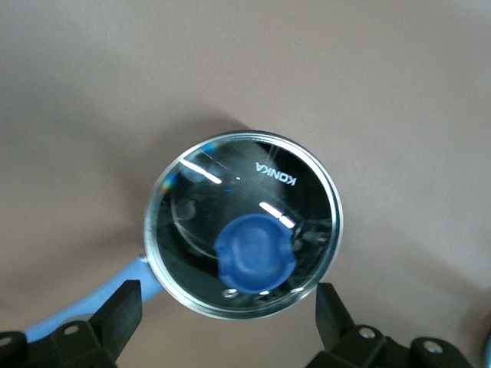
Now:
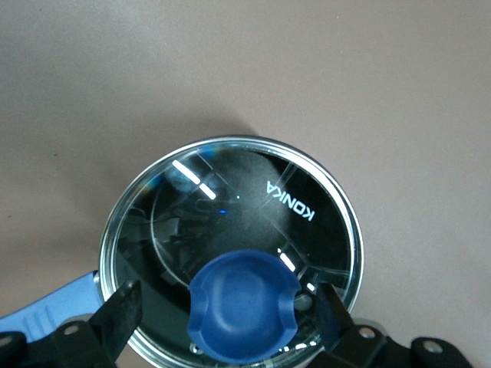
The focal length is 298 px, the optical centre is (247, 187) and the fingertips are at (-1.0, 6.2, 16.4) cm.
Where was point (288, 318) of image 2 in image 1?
[288, 256]
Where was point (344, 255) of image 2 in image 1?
[327, 208]
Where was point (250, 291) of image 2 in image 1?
[258, 242]
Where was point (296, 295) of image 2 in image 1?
[292, 240]
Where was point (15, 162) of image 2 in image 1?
[56, 184]
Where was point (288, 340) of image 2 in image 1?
[289, 273]
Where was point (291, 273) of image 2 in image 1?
[284, 227]
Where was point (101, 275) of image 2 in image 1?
[149, 255]
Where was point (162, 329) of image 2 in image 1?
[199, 289]
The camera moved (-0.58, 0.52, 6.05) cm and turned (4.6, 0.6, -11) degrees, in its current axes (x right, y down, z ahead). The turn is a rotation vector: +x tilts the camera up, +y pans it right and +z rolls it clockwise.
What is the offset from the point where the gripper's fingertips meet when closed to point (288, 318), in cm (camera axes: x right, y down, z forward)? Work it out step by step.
Same point in image 1: (288, 256)
Lens distortion: small
Without the rotation = (288, 256) rotated by (-4.6, -0.6, 11) degrees = (269, 288)
Shift in y = 288 - 318 = -30 px
Pixels from centre = 288 - 187 = 101 px
Depth = (focal length * move down - pixels from centre * move ahead) / shift = (298 * 0.52 - 101 * 6.05) / (-30) = (154.96 - 611.05) / (-30) = -456.09 / (-30) = 15.2 cm
Right of the camera = (x - centre x) * depth / focal length = (288 - 247) * 15.2 / 298 = 2.1 cm
Down from the camera = (y - centre y) * depth / focal length = (318 - 187) * 15.2 / 298 = 6.7 cm
From the fingertips = (right, down, depth) - fingertips = (2.1, 6.7, 15.2) - (-1.0, 6.2, 16.4) = (3.1, 0.5, -1.2) cm
Between the fingers? maybe
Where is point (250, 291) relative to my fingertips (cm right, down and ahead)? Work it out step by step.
Same point in image 1: (258, 242)
Lens distortion: small
Without the rotation = (258, 242) rotated by (-4.6, -0.6, 11) degrees = (242, 268)
Shift in y = 268 - 291 = -23 px
Pixels from centre = 268 - 187 = 81 px
Depth = (focal length * move down - pixels from centre * move ahead) / shift = (298 * 0.52 - 81 * 6.05) / (-23) = (154.96 - 490.05) / (-23) = -335.09 / (-23) = 14.6 cm
Right of the camera = (x - centre x) * depth / focal length = (250 - 247) * 14.6 / 298 = 0.1 cm
Down from the camera = (y - centre y) * depth / focal length = (291 - 187) * 14.6 / 298 = 5.1 cm
From the fingertips = (right, down, depth) - fingertips = (0.1, 5.1, 14.6) - (-1.0, 6.2, 16.4) = (1.1, -1.1, -1.8) cm
Between the fingers? maybe
